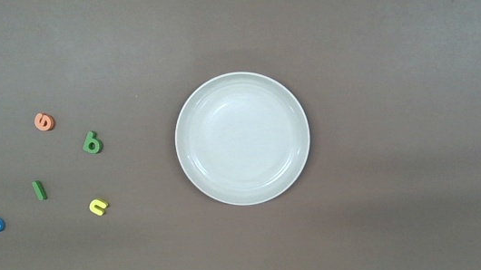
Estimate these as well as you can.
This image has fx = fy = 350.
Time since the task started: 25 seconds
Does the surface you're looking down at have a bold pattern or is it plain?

It's plain.

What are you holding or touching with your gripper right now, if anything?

Nothing that can be seen.

Is the beige plate at (242, 138) small enough across to fit a 4 inches opening? True or false?

false

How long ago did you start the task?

I started the task 25 seconds ago.

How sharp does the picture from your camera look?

Slightly soft and low resolution.

